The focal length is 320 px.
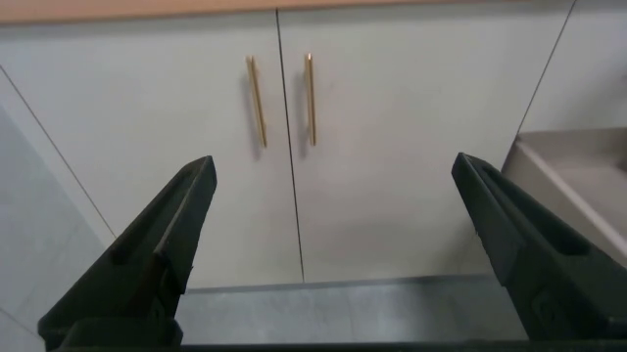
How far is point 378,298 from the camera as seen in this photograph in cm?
86.7

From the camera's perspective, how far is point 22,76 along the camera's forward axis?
425mm

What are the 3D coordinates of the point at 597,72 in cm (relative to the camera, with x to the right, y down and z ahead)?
(40.8, -14.9, 46.2)

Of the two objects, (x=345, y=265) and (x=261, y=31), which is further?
(x=345, y=265)

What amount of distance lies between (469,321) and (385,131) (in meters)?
0.607

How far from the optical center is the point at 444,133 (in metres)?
0.515

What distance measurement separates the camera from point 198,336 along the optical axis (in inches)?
31.86

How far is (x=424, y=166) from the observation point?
558 mm

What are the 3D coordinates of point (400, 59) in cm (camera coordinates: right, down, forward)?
(11.8, -15.8, 43.1)

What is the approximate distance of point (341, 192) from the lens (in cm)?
58.9

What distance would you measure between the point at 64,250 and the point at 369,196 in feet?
1.769

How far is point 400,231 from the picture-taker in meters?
0.671

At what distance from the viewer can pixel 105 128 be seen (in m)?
0.478

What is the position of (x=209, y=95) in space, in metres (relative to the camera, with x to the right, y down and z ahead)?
(-0.141, -0.114, 0.451)

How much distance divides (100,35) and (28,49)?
9.4 cm

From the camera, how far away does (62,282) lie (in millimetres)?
553

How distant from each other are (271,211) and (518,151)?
444 mm

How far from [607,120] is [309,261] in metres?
0.593

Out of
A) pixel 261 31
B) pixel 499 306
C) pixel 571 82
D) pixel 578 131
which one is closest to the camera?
pixel 261 31

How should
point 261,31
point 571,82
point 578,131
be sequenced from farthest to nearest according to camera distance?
point 578,131
point 571,82
point 261,31

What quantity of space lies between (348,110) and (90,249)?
548 millimetres

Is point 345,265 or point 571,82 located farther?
point 345,265

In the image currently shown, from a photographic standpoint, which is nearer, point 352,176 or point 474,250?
point 352,176
